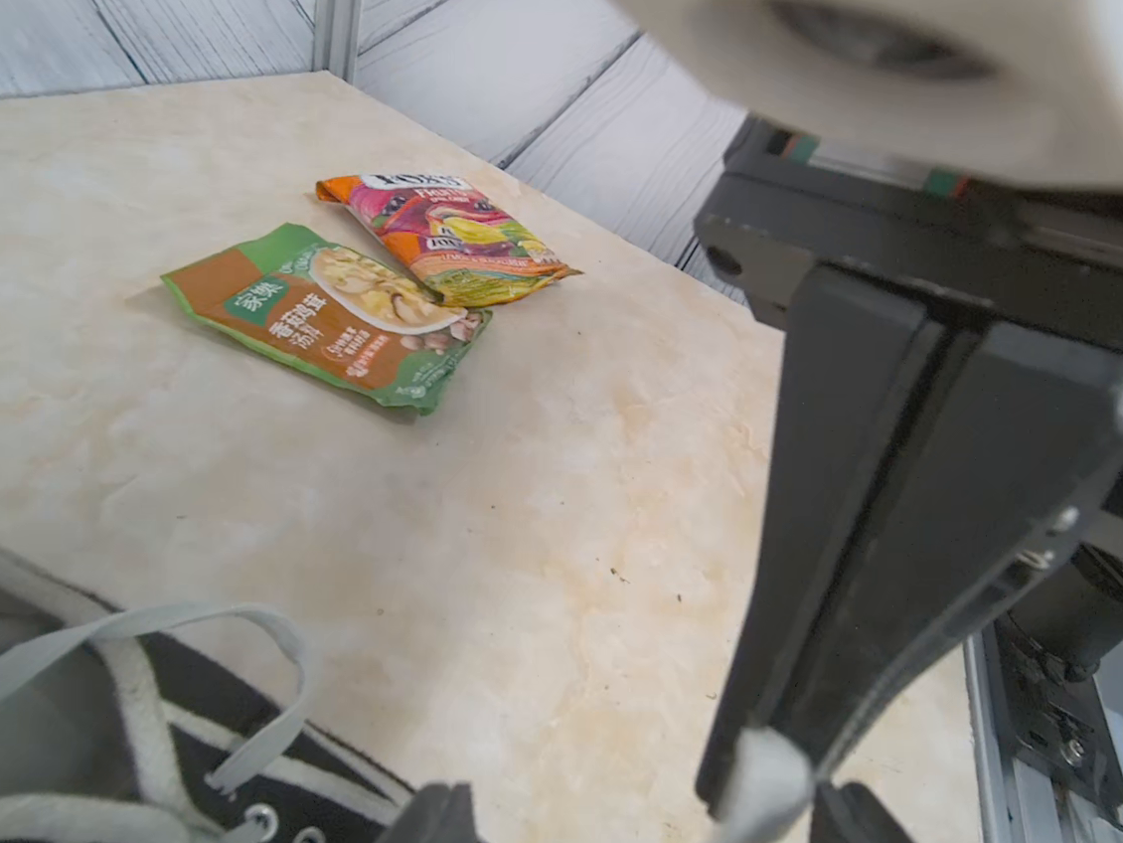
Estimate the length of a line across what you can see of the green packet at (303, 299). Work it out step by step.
True span ≈ 14.2 cm
Opposite edges: (211, 257), (453, 368)
Apparent span = √((453 - 211)² + (368 - 257)²) = 266 px
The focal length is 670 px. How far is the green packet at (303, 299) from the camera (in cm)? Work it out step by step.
Distance from the camera = focal length × true span / apparent span = 670 × 14.2 / 266 = 35.8 cm
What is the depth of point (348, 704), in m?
0.238
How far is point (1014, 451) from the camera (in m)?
0.079
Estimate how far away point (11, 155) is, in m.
0.390
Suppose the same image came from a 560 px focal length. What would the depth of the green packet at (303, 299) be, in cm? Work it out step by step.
Distance from the camera = focal length × true span / apparent span = 560 × 14.2 / 266 = 29.9 cm
